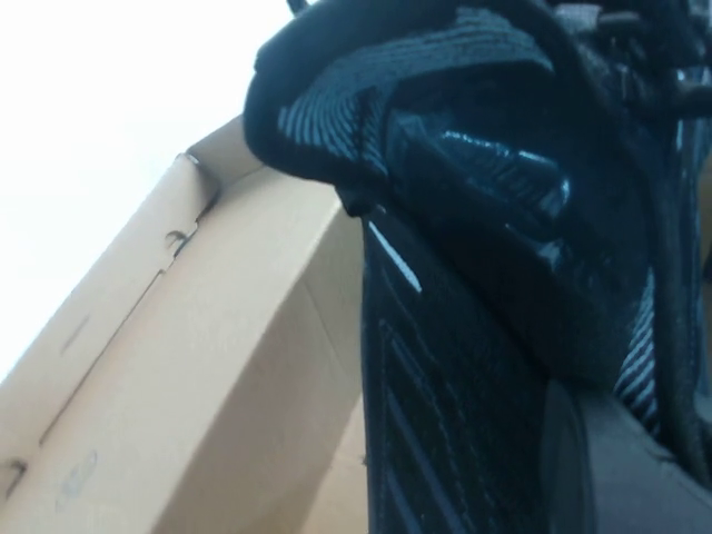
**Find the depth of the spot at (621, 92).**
~10.5 centimetres

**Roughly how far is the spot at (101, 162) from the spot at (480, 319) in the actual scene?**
~40.5 centimetres

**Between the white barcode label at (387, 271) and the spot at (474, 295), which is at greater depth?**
I can't see the white barcode label here.

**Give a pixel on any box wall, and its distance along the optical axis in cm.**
(221, 334), 33.2 centimetres

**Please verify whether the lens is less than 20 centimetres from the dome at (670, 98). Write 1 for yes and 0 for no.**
The camera can't see the dome from here.

